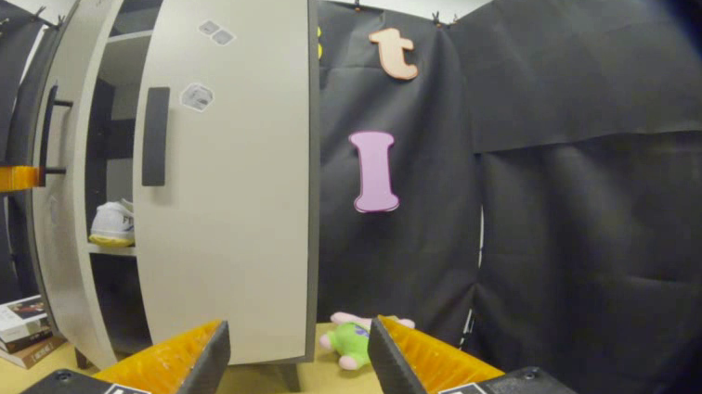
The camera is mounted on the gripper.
- Is the distance from the camera to the surface at column 284, row 323 smaller than the distance from the camera to the surface at column 180, row 57?
Options: Yes | No
- No
- So is the surface at column 270, row 318 further from the camera than 70 cm, would you say?
Options: Yes | No
- No
- From the camera, how far is the surface at column 214, row 120?
Options: 37 cm | 19 cm
- 37 cm
- Would the surface at column 461, row 200 be more than 240 cm from the camera in this shot?
Options: No | Yes
- No
- What's the distance from my viewpoint to the surface at column 470, row 197?
Options: 112 cm | 180 cm
- 112 cm
- Find the distance between the surface at column 512, row 49 and the camera.
Options: 86 cm | 126 cm | 183 cm
- 86 cm
